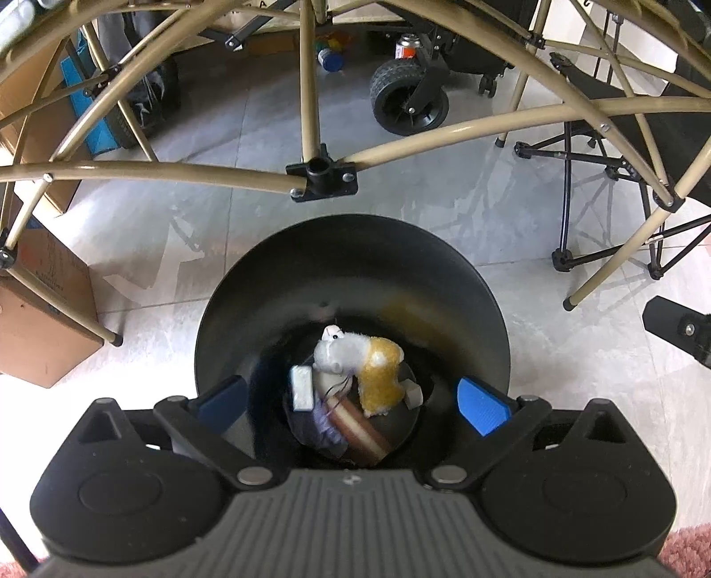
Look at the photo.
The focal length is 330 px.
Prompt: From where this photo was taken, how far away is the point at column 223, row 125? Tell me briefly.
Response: About 0.727 meters from the camera.

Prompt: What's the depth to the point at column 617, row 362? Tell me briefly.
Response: Somewhere near 0.465 meters.

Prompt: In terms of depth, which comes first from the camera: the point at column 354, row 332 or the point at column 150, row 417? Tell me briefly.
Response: The point at column 150, row 417 sits closer.

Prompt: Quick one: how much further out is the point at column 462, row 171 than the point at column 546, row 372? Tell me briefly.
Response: Just about 0.175 meters.

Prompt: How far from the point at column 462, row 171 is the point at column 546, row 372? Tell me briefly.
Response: Roughly 0.433 meters in a straight line.

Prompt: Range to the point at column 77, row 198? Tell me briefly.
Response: Looks like 0.656 meters.

